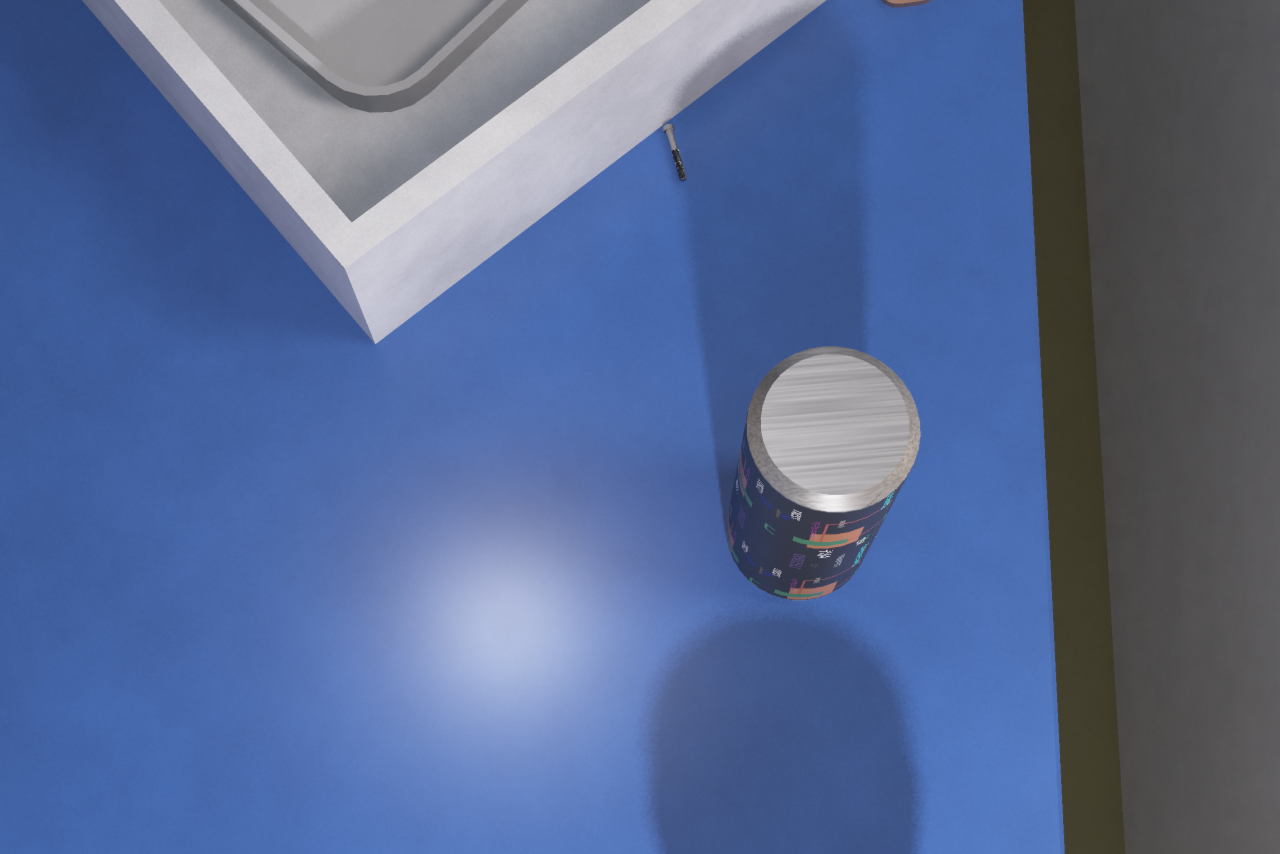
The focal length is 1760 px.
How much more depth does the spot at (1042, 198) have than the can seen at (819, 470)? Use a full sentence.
Along the optical axis, the spot at (1042, 198) is offset behind the can seen at (819, 470) by 1049 mm.
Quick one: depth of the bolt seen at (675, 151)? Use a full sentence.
In this image, the depth of the bolt seen at (675, 151) is roughly 703 mm.
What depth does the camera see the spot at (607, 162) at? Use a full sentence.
The camera is separated from the spot at (607, 162) by 701 mm.
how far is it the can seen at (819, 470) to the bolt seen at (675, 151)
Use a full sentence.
The bolt seen at (675, 151) lies at a distance from the can seen at (819, 470) of about 219 mm.
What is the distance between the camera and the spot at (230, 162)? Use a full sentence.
In camera coordinates, the spot at (230, 162) has a depth of 678 mm.
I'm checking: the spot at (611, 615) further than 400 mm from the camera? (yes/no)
yes
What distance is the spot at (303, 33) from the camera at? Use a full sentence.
Seen from the camera, the spot at (303, 33) lies at a depth of 716 mm.
